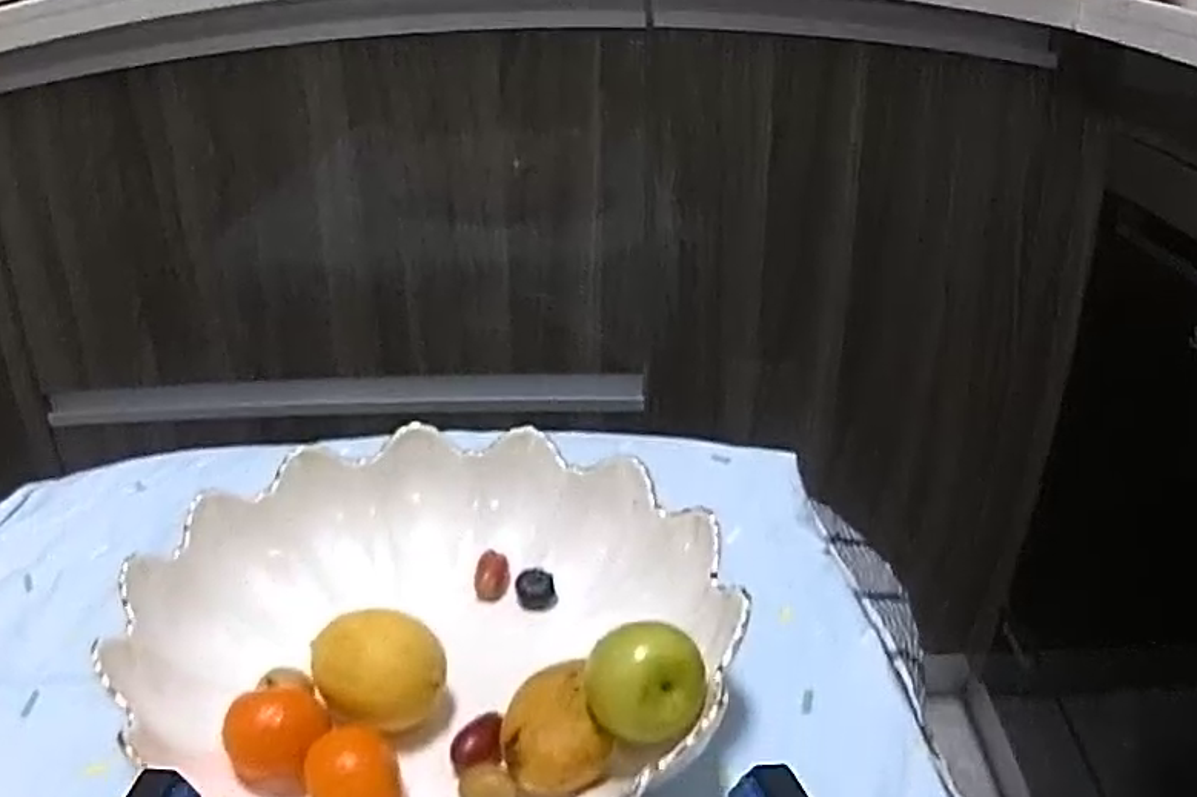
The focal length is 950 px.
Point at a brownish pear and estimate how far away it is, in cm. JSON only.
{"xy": [553, 730], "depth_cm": 36.6}
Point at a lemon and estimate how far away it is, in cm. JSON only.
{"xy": [377, 668], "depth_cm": 38.9}
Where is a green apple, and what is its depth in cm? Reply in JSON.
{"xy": [646, 681], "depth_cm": 34.8}
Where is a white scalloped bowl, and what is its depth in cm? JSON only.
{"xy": [266, 565], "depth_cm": 48.6}
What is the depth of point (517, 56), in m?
0.67
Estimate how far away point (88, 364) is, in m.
0.85
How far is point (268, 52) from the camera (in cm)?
67.4
